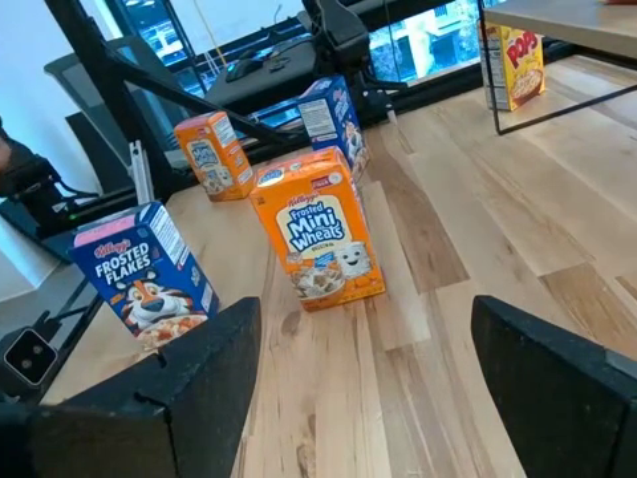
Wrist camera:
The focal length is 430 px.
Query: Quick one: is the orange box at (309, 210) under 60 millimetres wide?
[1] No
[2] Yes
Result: [1]
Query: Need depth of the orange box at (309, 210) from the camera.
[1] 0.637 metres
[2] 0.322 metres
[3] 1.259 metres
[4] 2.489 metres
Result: [2]
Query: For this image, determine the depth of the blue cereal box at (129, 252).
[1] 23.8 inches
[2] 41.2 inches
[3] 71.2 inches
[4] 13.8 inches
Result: [4]
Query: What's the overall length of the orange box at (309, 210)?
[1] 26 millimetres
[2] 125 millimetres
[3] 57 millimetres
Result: [2]
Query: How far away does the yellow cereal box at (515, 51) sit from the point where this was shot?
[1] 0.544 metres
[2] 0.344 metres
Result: [1]
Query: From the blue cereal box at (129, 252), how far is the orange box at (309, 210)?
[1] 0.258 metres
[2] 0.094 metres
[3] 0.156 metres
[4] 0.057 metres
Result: [3]
